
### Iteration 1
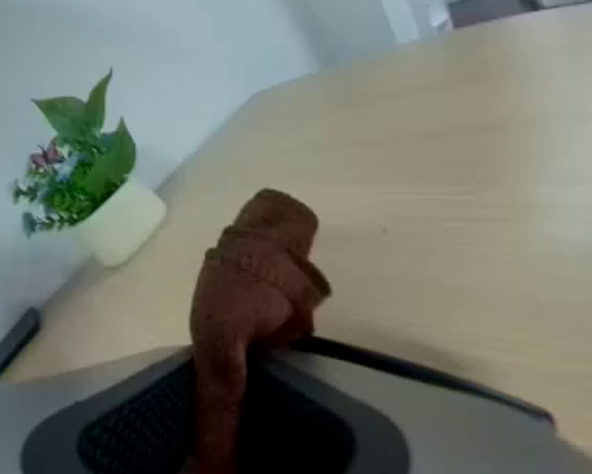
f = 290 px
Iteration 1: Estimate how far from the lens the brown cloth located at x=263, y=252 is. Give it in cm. about 10.2 cm
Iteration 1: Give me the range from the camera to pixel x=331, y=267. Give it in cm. about 20.9 cm

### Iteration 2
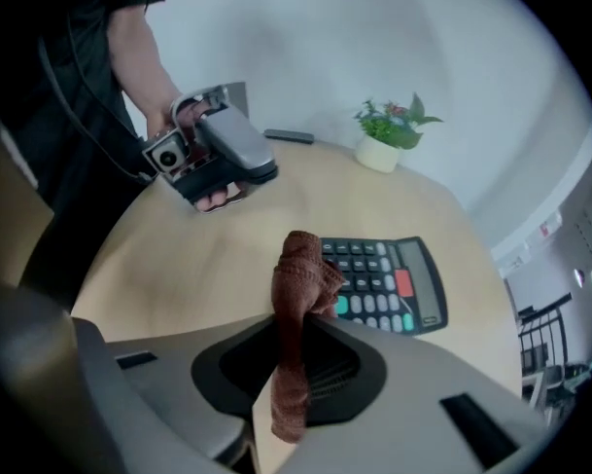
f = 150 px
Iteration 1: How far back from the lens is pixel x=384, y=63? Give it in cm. about 42.9 cm
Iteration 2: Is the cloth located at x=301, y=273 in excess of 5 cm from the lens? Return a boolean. true
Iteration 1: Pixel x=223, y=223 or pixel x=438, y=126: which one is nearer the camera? pixel x=438, y=126
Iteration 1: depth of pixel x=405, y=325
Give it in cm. about 16.0 cm
